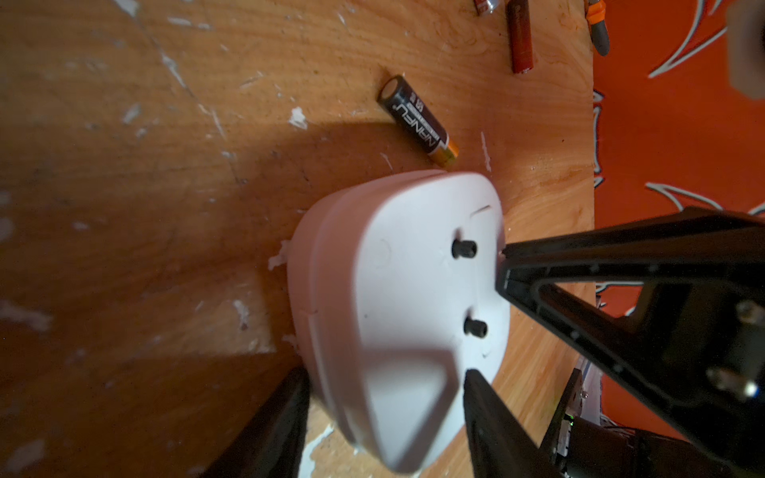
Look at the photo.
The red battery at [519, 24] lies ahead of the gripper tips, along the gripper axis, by 18.4 cm.
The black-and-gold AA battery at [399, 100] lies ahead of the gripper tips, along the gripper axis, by 6.1 cm.
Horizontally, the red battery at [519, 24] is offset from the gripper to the right.
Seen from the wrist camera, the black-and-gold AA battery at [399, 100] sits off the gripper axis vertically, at 8.3 cm up.
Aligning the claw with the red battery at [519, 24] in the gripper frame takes 10.0 cm to the right and 12.8 cm up.
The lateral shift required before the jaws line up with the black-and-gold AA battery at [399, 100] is 0.5 cm to the right.
